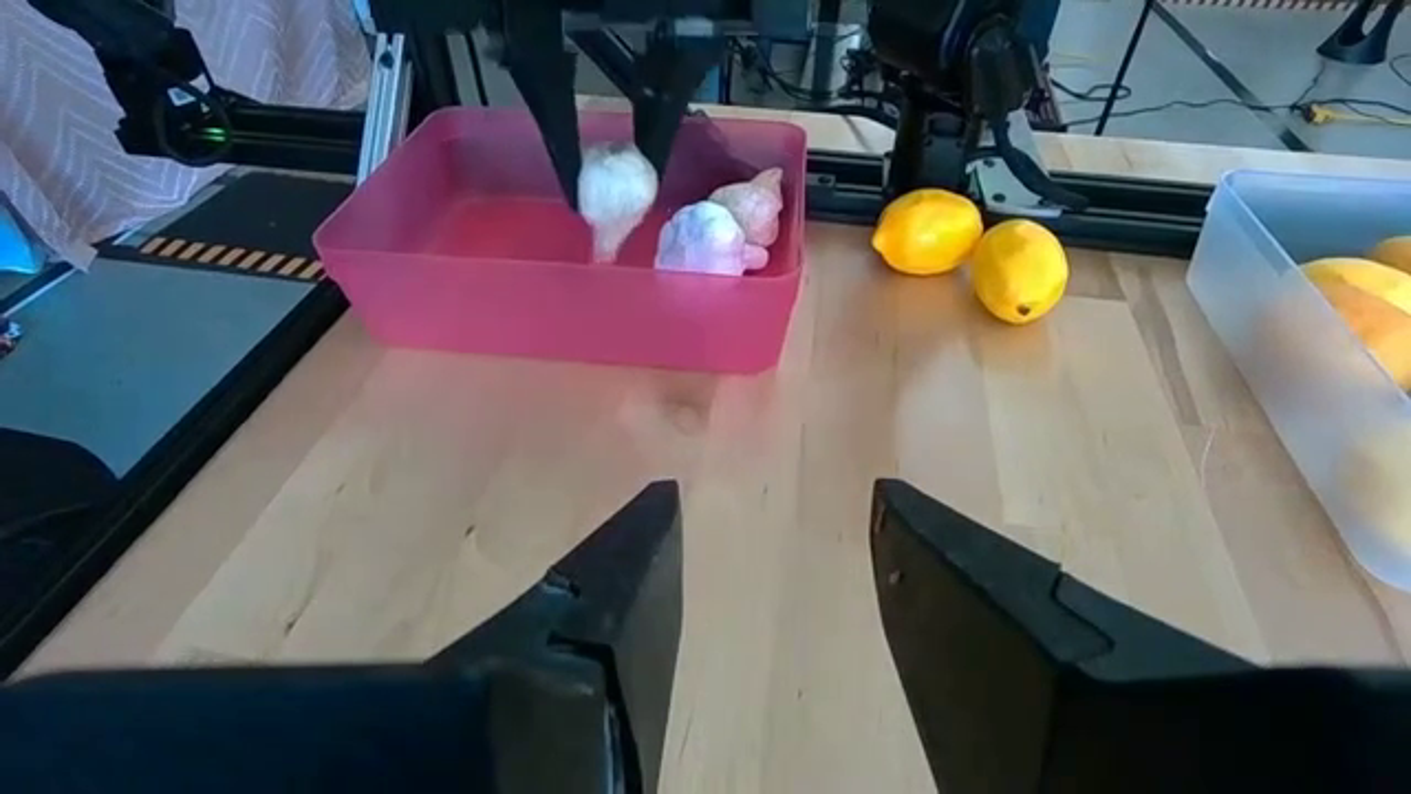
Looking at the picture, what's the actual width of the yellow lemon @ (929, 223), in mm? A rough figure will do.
66 millimetres

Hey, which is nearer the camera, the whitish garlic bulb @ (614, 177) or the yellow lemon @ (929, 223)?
the whitish garlic bulb

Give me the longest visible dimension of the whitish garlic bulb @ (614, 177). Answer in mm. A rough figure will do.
49 millimetres

